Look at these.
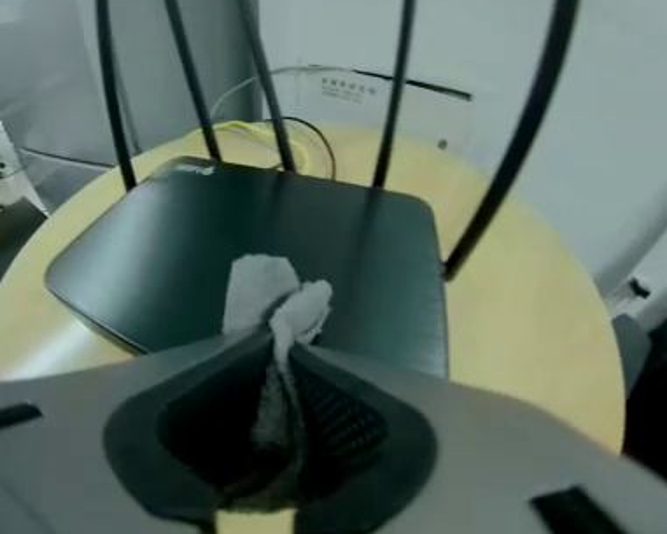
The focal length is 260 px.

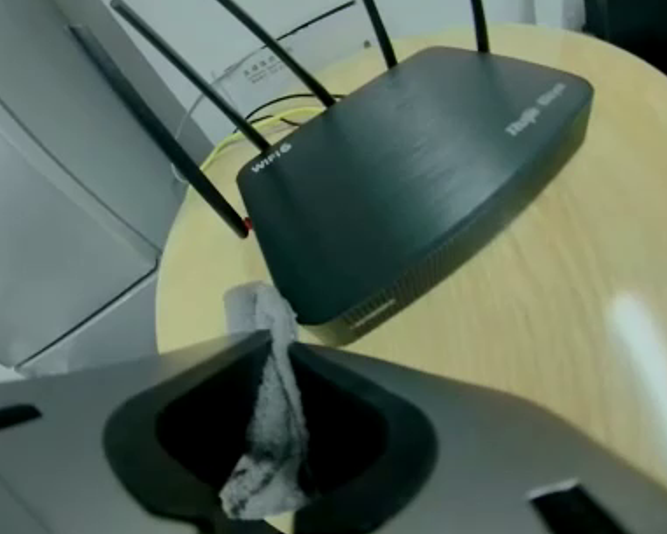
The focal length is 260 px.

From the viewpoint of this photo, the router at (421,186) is 14.3 centimeters away.
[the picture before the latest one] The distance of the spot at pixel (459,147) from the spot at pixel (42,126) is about 77.2 centimeters.
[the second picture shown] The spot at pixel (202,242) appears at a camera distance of 26.0 centimeters.
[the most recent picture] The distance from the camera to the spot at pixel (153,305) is 35.9 centimeters.
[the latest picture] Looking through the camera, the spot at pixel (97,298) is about 30.5 centimeters away.
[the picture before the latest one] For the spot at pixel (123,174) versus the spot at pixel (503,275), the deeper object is the spot at pixel (503,275).
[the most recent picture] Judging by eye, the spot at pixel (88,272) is 27.0 centimeters from the camera.
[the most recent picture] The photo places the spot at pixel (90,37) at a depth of 7.4 centimeters.
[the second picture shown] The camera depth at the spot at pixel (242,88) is 41.5 centimeters.
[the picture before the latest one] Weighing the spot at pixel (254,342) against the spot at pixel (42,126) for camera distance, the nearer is the spot at pixel (254,342).
